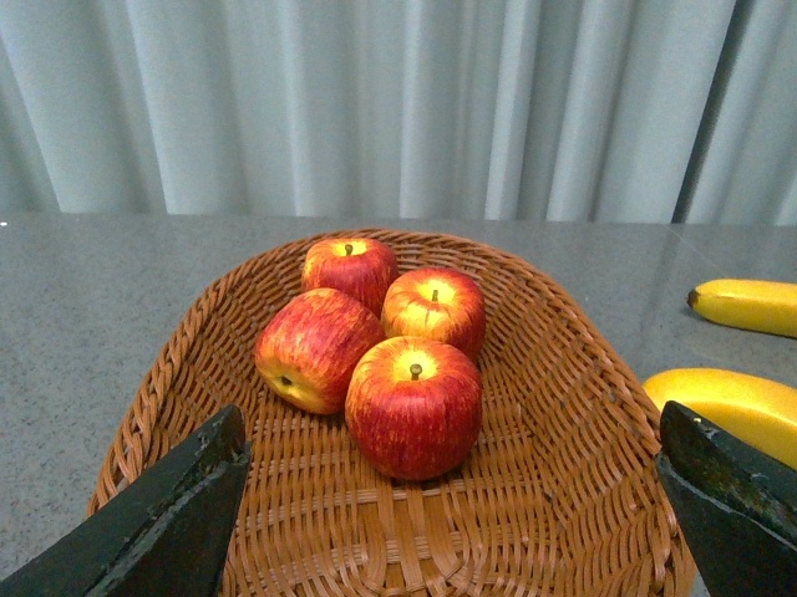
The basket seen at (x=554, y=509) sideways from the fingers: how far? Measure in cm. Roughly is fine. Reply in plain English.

The sideways correction needed to align the end effector with the basket seen at (x=554, y=509) is 7cm right.

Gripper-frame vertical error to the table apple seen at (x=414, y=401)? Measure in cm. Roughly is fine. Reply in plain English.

For the arm to point straight at the table apple seen at (x=414, y=401), its up/down shift in gripper coordinates is 8cm down.

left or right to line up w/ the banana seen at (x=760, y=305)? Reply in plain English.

Compared with the jaws, the banana seen at (x=760, y=305) is off to the right.

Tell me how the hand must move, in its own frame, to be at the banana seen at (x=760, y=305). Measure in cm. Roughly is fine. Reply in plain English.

In the tool frame, the offset from the fingertips to the banana seen at (x=760, y=305) is 28cm right, 13cm down and 26cm forward.

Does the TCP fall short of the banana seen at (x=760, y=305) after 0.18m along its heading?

yes

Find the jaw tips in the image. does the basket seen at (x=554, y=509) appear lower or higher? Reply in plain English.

In the image, the basket seen at (x=554, y=509) appears lower than the jaw tips.

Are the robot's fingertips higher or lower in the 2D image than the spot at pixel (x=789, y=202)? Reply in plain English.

The robot's fingertips are lower in the 2D image.

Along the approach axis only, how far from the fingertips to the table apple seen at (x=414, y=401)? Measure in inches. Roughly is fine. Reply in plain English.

Only counting the approach direction, the table apple seen at (x=414, y=401) is forward of the fingertip plane by 4in.

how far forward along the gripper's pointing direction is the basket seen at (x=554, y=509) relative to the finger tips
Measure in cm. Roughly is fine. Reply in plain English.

For the fingertips to be even with the basket seen at (x=554, y=509), the arm must advance 8cm.

